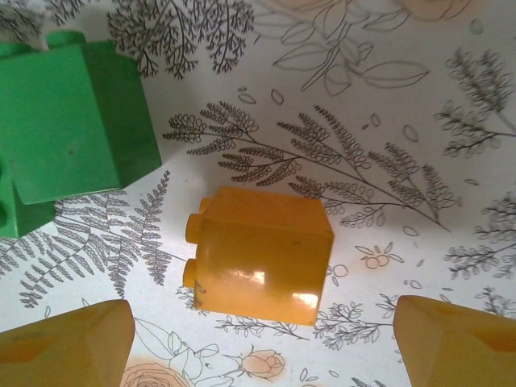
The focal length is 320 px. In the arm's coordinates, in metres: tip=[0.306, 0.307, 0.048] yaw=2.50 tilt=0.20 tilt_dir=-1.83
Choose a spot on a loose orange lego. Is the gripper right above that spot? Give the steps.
Loose orange lego: at (261, 254)
Spot straight below the gripper: (264, 307)
Error right in the picture ≈ 0.000 m
Error up in the picture ≈ 0.017 m
Picture right, in the arm's axes = (cos(yaw), sin(yaw)) = (cos(2.50), sin(2.50)) = (-0.801, 0.598)
Picture up, in the arm's axes = (-sin(yaw), cos(yaw)) = (-0.598, -0.801)
Move = error right × picture right + error up × picture up = 0.000 × (-0.801, 0.598) + 0.017 × (-0.598, -0.801) = (-0.010, -0.014) m
New position = tip + move = (0.306, 0.307) + (-0.010, -0.014) = (0.296, 0.293) m
Length of the move = √((-0.010)² + (-0.014)²) = 0.017 m
Lined up (within 0.02 m)? 0.017 < 0.02, so yes
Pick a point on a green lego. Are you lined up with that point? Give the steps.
Green lego: at (72, 122)
Spot straight below the gripper: (264, 307)
Error right in the picture ≈ -0.049 m
Error up in the picture ≈ 0.056 m
Picture right, in the arm's axes = (cos(yaw), sin(yaw)) = (cos(2.50), sin(2.50)) = (-0.801, 0.598)
Picture up, in the arm's axes = (-sin(yaw), cos(yaw)) = (-0.598, -0.801)
Move = error right × picture right + error up × picture up = -0.049 × (-0.801, 0.598) + 0.056 × (-0.598, -0.801) = (0.006, -0.074) m
New position = tip + move = (0.306, 0.307) + (0.006, -0.074) = (0.312, 0.233) m
Length of the move = √(0.006² + (-0.074)²) = 0.074 m
Lined up (within 0.02 m)? 0.074 ≥ 0.02, so no
